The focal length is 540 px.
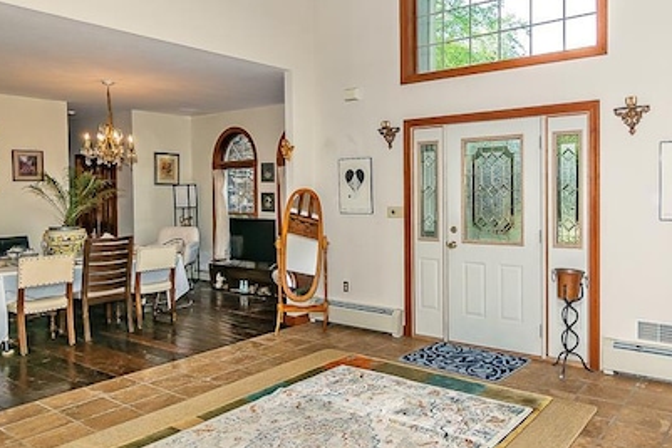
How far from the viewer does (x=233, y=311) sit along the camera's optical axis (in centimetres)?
689

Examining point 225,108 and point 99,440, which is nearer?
point 99,440

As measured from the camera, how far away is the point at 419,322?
17.7 ft

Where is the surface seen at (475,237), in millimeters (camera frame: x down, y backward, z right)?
(125, -4935, 1301)

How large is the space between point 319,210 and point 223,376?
218 centimetres

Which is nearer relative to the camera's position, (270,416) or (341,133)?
(270,416)

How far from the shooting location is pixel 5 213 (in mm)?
7855

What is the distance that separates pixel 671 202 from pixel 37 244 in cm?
789

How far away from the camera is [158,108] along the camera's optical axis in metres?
8.70

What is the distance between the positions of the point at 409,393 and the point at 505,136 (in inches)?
92.3

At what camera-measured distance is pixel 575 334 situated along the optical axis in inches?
171

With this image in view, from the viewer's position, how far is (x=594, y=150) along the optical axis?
13.5 ft

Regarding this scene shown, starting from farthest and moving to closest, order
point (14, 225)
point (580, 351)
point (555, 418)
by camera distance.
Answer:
point (14, 225) → point (580, 351) → point (555, 418)

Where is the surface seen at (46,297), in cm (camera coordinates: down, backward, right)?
(68, -552, -266)

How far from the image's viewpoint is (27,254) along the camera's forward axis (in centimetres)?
613

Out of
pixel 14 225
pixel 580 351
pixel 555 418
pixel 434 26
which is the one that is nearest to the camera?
pixel 555 418

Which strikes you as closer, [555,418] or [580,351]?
[555,418]

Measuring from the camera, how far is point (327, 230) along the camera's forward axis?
616 cm

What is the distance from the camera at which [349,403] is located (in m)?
3.69

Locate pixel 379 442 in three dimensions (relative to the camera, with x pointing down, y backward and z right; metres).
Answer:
(1.22, -3.09, 0.26)

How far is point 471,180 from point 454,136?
0.45m

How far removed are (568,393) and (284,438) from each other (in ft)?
6.62

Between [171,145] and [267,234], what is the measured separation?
2.53 metres
